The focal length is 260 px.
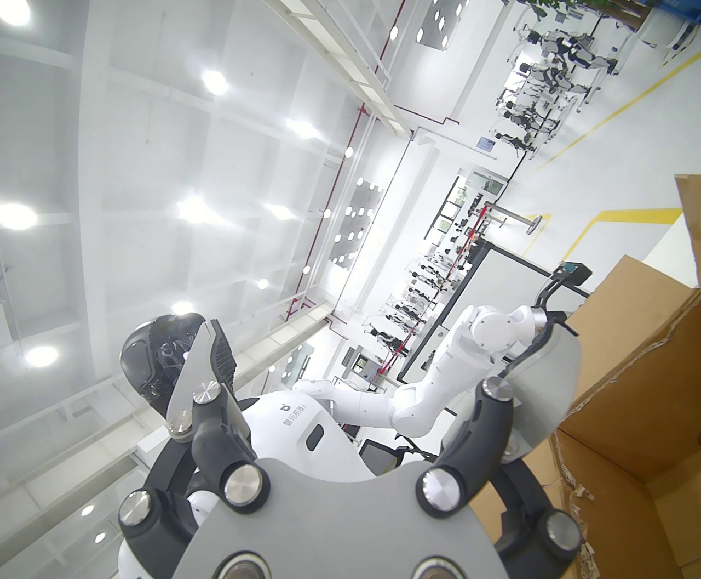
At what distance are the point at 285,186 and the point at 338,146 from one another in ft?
4.717

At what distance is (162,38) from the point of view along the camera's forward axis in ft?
7.399

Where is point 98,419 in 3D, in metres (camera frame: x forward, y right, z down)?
(3.273, -3.130, 1.572)

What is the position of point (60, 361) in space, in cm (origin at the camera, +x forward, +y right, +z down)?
(273.2, -306.5, 70.0)

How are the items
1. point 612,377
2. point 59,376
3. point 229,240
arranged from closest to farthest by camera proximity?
point 612,377, point 59,376, point 229,240

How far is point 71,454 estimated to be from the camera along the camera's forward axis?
2.723 meters

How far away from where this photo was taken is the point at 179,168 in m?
2.950

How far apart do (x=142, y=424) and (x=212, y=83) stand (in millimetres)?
4063

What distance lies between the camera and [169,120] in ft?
8.709

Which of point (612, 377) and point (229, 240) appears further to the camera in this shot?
point (229, 240)

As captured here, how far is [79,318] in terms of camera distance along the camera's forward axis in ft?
9.190

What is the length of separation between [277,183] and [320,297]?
10.171 ft

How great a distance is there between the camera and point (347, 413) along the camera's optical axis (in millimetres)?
687

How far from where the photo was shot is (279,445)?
1.498ft

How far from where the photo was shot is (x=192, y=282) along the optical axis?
3.704m

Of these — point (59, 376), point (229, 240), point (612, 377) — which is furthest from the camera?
point (229, 240)

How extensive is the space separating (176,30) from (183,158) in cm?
120.9

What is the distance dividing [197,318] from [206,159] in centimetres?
331.3

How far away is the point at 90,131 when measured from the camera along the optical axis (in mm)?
2194

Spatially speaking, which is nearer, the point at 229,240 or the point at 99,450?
the point at 99,450

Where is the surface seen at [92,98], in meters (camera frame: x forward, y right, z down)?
(2.096, -2.199, -1.723)

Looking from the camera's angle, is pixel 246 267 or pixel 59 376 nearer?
pixel 59 376

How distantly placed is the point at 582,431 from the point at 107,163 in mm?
3608
